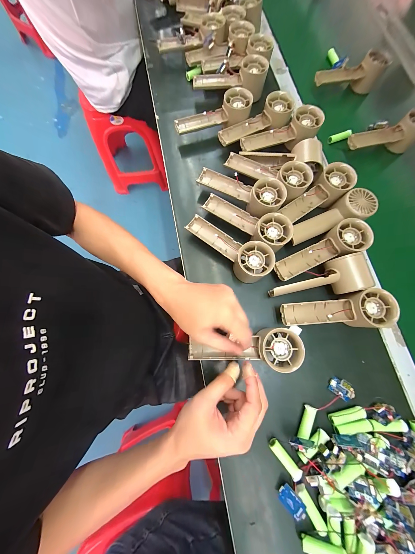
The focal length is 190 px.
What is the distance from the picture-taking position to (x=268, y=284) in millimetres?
326

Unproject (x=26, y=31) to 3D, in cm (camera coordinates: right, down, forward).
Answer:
(-145.6, -197.0, 150.0)

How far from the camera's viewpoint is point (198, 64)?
0.430m

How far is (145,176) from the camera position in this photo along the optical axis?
1128 mm

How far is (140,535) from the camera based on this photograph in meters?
0.406

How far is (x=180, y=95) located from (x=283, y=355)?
1.922ft

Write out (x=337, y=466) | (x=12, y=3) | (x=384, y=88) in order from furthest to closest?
1. (x=12, y=3)
2. (x=384, y=88)
3. (x=337, y=466)

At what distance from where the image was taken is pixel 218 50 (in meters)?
0.428

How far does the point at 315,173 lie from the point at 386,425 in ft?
1.393

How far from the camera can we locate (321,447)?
0.837ft

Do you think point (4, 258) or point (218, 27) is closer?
point (4, 258)

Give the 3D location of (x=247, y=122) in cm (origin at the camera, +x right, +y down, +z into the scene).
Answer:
(8.1, -31.2, 37.8)

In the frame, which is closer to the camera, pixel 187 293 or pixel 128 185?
pixel 187 293

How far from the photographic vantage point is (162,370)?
44.9 centimetres

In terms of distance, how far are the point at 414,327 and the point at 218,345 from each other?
751mm

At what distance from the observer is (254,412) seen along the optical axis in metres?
0.200

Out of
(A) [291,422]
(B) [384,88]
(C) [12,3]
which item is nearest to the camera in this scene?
(A) [291,422]

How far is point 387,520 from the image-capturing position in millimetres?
241

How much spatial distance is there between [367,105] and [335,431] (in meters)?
1.041

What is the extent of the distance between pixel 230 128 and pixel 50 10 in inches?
26.20

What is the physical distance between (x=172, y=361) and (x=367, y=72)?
818 millimetres

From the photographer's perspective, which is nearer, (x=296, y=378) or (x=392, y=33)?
(x=296, y=378)

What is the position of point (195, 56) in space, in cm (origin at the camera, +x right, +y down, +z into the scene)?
(-2.8, -50.6, 42.9)
